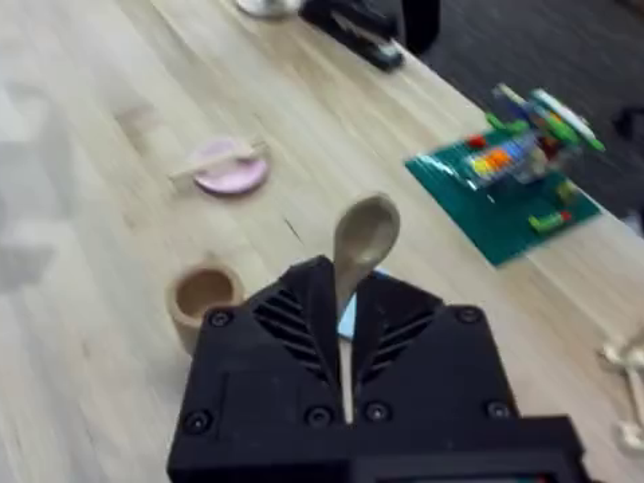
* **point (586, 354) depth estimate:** 17 inches
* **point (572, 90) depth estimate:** 77 inches
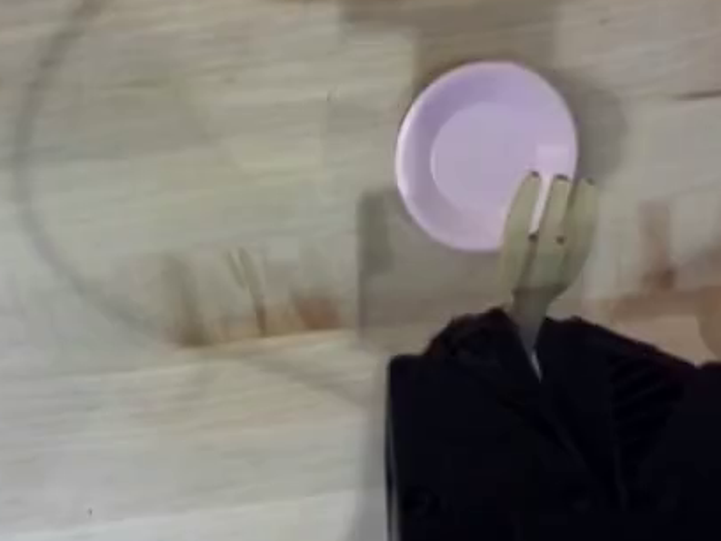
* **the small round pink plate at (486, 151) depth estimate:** 11 inches
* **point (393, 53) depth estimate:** 11 inches
